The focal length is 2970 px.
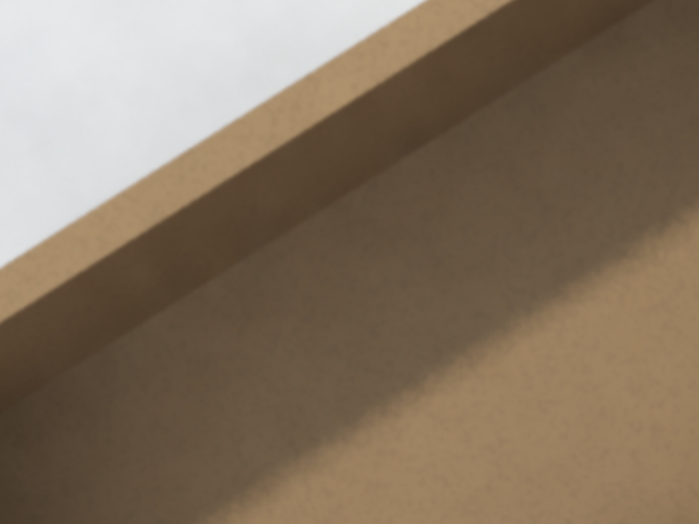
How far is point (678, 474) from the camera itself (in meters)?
0.835

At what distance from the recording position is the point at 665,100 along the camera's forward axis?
2.844ft

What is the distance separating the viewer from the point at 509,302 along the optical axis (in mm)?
852

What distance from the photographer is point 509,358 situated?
0.847 metres

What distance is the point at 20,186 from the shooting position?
87.2 centimetres
